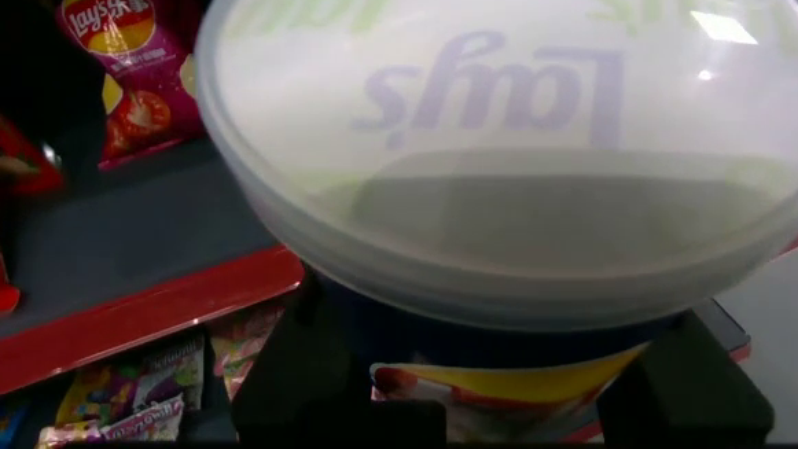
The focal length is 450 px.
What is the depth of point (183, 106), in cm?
42.8
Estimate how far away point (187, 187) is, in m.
0.408
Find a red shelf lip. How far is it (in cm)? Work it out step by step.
Position in the image: (111, 327)
Edges: (138, 294), (154, 338)
Apparent size = √((154 - 138)² + (338 - 294)²) = 47 px
True size ≈ 3.7 cm
Depth = focal length × true size / apparent size = 450 × 3.7 / 47 = 35.4 cm
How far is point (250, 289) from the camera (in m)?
0.344
